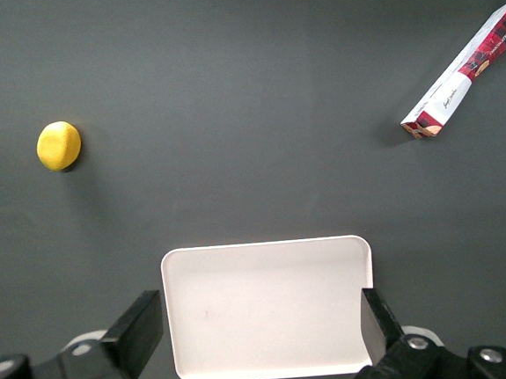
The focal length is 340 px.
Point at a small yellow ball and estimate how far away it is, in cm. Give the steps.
Location: (59, 145)
Opposite edges: (45, 167), (72, 125)
Size in the image = √((72 - 45)² + (167 - 125)²) = 50 px
Physical size ≈ 8.4 cm
Distance from the camera = focal length · physical size / size in the image = 340 · 8.4 / 50 = 57.1 cm
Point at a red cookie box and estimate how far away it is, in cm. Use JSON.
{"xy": [473, 65], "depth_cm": 49.6}
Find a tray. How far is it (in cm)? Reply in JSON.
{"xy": [268, 308], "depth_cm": 62.1}
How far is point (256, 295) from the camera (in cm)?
61.8
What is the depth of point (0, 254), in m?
0.622
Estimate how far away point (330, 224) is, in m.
0.602
